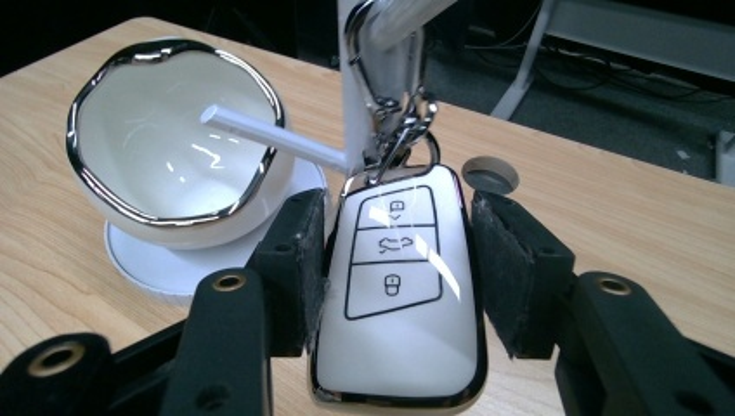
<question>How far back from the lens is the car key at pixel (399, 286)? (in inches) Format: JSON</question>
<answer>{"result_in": 3.5}</answer>
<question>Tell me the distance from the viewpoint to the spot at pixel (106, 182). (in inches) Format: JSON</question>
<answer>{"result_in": 8.7}</answer>
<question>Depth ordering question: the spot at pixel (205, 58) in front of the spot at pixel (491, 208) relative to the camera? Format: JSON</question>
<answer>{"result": false}</answer>
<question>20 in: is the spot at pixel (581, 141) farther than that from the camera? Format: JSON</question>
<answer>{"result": true}</answer>
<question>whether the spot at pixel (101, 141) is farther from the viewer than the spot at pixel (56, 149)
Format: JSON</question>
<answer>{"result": false}</answer>
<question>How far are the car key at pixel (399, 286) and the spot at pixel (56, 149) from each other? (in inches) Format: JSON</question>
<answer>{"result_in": 16.3}</answer>
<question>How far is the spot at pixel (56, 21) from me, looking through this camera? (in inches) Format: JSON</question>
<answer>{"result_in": 36.8}</answer>
